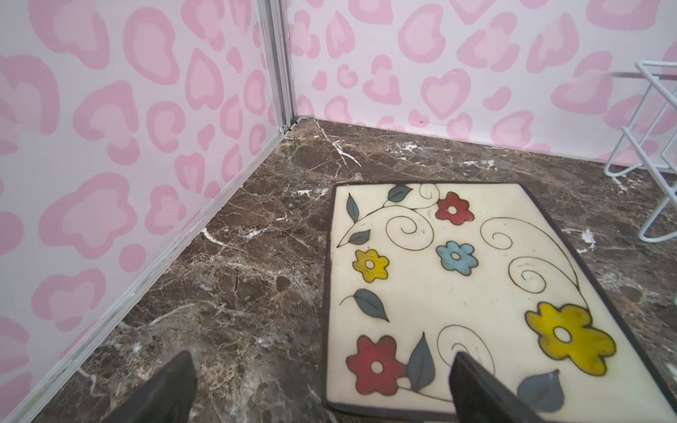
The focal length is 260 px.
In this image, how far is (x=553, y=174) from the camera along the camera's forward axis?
38.6cm

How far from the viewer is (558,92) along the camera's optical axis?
1.320 ft

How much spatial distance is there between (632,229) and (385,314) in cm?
31.1

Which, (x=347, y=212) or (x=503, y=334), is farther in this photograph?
(x=347, y=212)

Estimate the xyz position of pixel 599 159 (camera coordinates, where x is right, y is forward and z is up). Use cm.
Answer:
(37.6, 41.0, 7.0)

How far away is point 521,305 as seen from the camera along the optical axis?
0.22 meters

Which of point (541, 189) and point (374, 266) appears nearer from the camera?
point (374, 266)

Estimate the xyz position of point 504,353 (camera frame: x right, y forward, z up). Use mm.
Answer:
(116, 193, -94)

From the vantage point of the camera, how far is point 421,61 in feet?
1.42

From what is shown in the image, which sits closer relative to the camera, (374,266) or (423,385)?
(423,385)

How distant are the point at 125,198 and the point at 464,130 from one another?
1.677ft

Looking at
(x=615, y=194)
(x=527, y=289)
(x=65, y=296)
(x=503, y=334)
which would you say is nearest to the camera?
(x=503, y=334)

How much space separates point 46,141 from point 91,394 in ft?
0.68

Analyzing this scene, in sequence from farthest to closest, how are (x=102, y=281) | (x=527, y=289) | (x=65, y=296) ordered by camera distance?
(x=102, y=281) > (x=65, y=296) > (x=527, y=289)

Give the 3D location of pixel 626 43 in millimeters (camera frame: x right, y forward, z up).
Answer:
(352, 352, 193)

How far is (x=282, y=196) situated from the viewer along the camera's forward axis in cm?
36.3

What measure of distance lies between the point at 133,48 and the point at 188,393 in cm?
33.5

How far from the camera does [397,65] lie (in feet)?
1.46

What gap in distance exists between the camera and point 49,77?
21.4 centimetres

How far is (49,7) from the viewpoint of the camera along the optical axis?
206mm

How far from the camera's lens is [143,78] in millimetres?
287

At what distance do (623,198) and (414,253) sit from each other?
0.30 meters

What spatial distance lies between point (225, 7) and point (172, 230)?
307 millimetres
